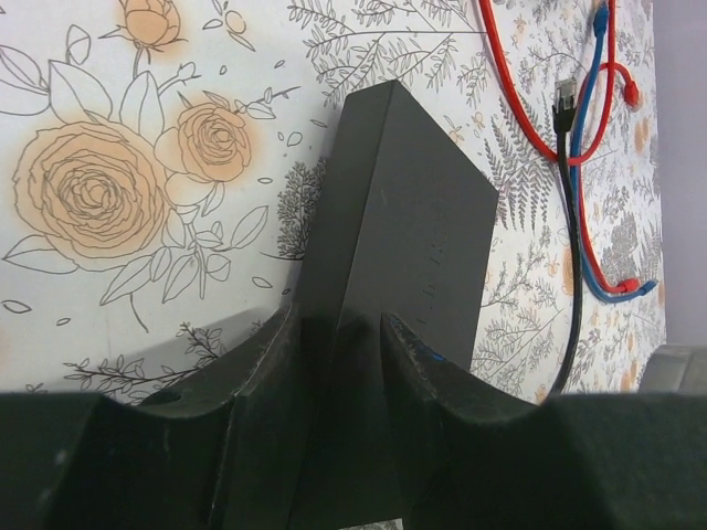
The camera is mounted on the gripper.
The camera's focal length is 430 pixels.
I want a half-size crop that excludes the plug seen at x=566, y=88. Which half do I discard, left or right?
right

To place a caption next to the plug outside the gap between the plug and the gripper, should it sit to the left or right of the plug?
right

